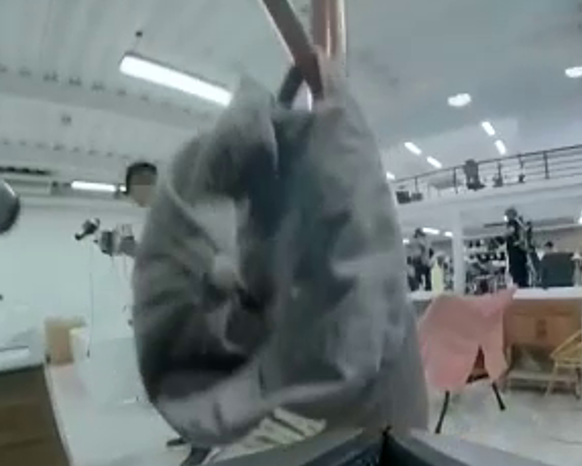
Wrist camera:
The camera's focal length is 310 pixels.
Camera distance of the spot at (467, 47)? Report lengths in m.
2.46
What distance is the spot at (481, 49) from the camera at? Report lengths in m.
2.44
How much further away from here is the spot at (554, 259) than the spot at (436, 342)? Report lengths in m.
1.30
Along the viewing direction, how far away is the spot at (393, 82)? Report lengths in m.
3.20
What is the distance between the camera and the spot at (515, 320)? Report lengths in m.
1.85
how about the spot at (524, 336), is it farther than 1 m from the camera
Yes
